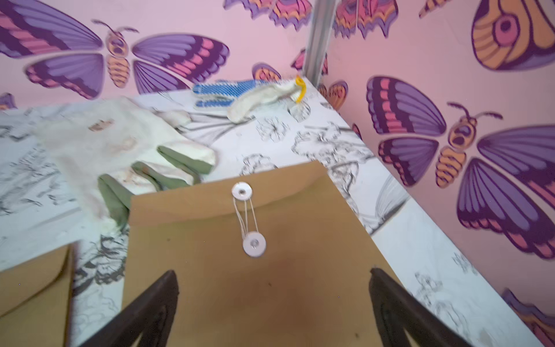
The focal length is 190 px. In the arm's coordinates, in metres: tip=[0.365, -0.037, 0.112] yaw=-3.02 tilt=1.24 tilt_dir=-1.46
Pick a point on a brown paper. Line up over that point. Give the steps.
Brown paper: pixel (291, 297)
Going straight down, the gripper lands at: (269, 321)
Error right in the image ≈ 0.020 m
Error up in the image ≈ 0.017 m
Image right, in the arm's axes = (cos(yaw), sin(yaw)) = (cos(-3.02), sin(-3.02)) = (-0.993, -0.121)
Image up, in the arm's axes = (-sin(yaw), cos(yaw)) = (0.121, -0.993)
Move = error right × image right + error up × image up = 0.020 × (-0.993, -0.121) + 0.017 × (0.121, -0.993) = (-0.018, -0.019) m
New position = tip + move = (0.365, -0.037) + (-0.018, -0.019) = (0.347, -0.056) m
Length of the move = √((-0.018)² + (-0.019)²) = 0.026 m
Already lined up (within 0.02 m)? 0.026 ≥ 0.02, so no
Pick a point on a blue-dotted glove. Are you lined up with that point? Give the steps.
Blue-dotted glove: pixel (218, 94)
Going straight down, the gripper lands at: (269, 321)
Error right in the image ≈ -0.105 m
Error up in the image ≈ 0.325 m
Image right, in the arm's axes = (cos(yaw), sin(yaw)) = (cos(-3.02), sin(-3.02)) = (-0.993, -0.121)
Image up, in the arm's axes = (-sin(yaw), cos(yaw)) = (0.121, -0.993)
Move = error right × image right + error up × image up = -0.105 × (-0.993, -0.121) + 0.325 × (0.121, -0.993) = (0.144, -0.310) m
New position = tip + move = (0.365, -0.037) + (0.144, -0.310) = (0.509, -0.347) m
Length of the move = √(0.144² + (-0.310)²) = 0.342 m
Lined up (within 0.02 m)? 0.342 ≥ 0.02, so no
